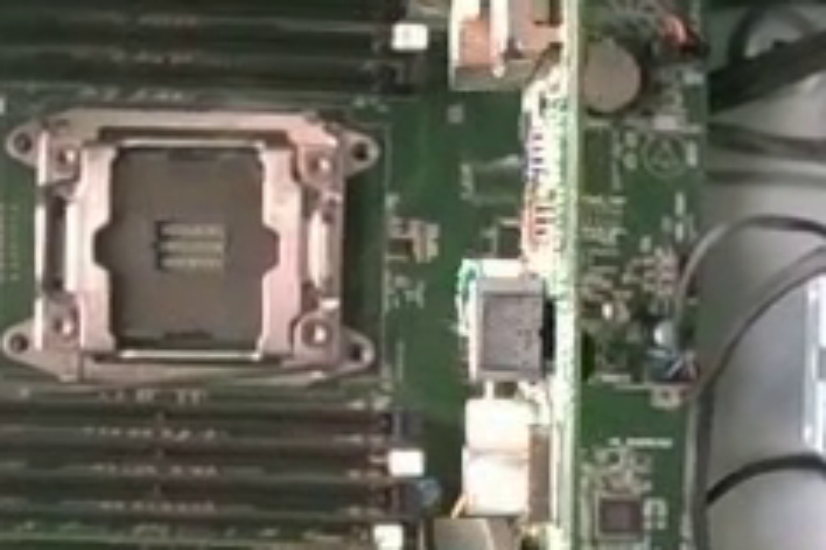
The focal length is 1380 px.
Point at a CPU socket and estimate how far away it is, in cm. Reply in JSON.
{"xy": [190, 225], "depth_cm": 38.3}
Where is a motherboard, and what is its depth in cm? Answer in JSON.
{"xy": [120, 289], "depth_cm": 38.2}
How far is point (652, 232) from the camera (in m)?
0.390
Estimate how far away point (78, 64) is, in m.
0.383
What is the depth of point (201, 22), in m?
0.383
